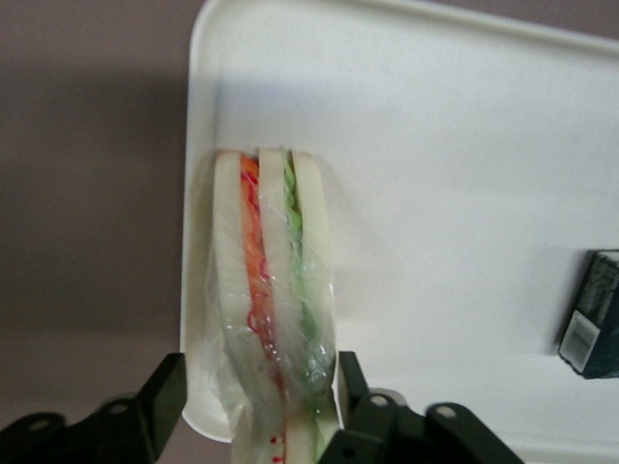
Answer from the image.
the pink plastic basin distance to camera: not in the image
straight-line distance point (197,298) to the sandwich @ (270,319): 9cm
distance from camera to point (93,437): 9cm
